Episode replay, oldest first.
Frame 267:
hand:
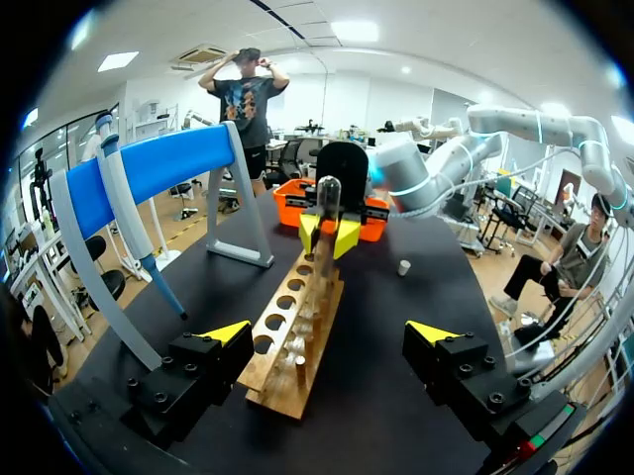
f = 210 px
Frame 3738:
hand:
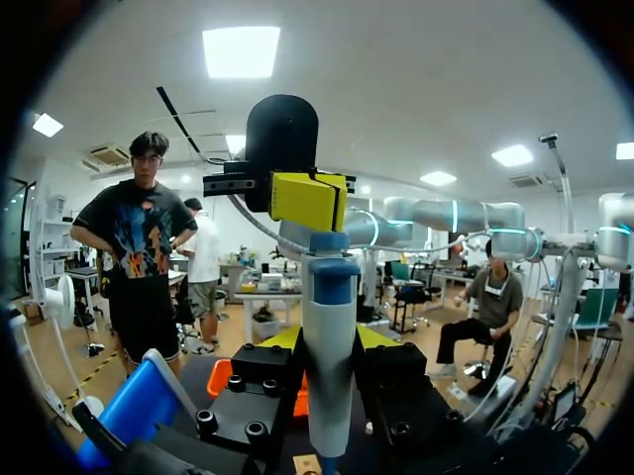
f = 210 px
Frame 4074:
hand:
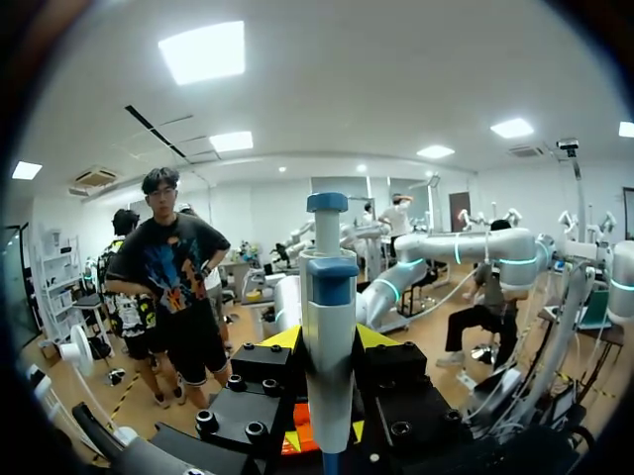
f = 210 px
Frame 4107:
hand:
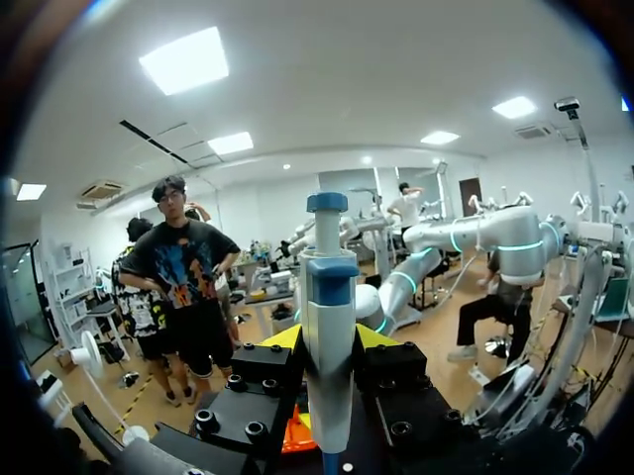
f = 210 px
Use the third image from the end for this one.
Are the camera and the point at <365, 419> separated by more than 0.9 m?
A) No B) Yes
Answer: A
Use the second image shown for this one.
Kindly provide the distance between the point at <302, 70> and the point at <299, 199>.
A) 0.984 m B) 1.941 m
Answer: B
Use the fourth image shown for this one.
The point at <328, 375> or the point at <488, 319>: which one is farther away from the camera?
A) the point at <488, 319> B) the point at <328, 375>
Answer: A
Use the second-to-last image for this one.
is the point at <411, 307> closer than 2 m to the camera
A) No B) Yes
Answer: A
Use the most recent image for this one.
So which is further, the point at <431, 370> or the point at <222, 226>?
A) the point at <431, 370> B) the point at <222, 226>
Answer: B
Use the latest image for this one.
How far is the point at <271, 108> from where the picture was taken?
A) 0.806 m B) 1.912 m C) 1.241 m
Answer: B
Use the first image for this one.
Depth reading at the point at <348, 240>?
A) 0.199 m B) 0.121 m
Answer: A
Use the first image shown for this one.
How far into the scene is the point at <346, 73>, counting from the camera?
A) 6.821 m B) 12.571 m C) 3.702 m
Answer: C
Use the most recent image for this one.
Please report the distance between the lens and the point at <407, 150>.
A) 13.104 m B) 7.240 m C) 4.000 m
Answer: C
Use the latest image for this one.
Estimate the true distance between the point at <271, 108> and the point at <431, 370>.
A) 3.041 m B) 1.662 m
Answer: A
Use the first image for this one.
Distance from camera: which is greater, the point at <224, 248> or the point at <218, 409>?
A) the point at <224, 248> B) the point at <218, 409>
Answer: A
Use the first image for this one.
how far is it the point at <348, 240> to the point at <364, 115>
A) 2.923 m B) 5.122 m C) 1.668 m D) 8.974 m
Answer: B
